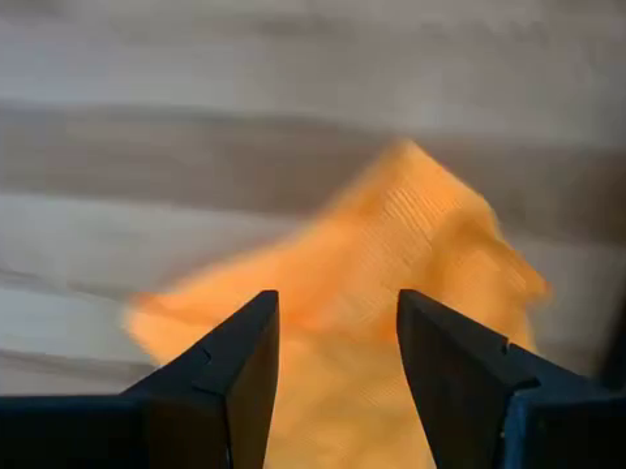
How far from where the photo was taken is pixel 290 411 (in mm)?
198

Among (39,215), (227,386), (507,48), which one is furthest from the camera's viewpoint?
(39,215)

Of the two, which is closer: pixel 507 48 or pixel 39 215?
pixel 507 48

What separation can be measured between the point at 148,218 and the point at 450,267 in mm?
140

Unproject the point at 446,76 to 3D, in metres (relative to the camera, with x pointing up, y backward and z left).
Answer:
(0.065, -0.176, -0.055)

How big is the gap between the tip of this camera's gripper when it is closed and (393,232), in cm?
7.8

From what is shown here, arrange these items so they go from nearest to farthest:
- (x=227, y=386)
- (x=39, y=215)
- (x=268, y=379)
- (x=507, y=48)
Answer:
(x=227, y=386) → (x=268, y=379) → (x=507, y=48) → (x=39, y=215)

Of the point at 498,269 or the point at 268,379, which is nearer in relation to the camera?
the point at 268,379

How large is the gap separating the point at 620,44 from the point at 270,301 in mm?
177

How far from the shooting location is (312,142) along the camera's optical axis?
0.610 feet

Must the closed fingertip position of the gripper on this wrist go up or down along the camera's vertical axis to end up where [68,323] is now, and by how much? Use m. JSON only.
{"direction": "down", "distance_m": 0.028}

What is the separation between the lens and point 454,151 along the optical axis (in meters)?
0.185

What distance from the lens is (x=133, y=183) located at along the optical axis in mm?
194

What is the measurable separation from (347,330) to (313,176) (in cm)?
7.0

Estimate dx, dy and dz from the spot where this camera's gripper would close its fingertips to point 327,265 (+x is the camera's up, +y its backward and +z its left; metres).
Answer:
(0.006, -0.077, 0.002)

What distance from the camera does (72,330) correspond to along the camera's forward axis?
0.720 feet

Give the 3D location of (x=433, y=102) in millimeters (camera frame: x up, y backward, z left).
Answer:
(56, -179, -51)

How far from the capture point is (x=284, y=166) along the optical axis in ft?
0.622

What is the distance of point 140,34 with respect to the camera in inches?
6.86

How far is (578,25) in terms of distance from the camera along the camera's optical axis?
169 mm

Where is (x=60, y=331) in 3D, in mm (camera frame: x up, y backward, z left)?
(-51, -220, 134)

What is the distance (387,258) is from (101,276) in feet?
0.463

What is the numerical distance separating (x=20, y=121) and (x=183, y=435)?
0.656 ft

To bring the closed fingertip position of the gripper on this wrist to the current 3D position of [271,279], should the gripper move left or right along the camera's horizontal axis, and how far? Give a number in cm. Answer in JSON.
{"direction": "left", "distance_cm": 2.7}

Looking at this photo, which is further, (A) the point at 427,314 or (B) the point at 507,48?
(B) the point at 507,48

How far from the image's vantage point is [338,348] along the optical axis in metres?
0.192

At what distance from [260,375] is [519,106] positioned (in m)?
0.161
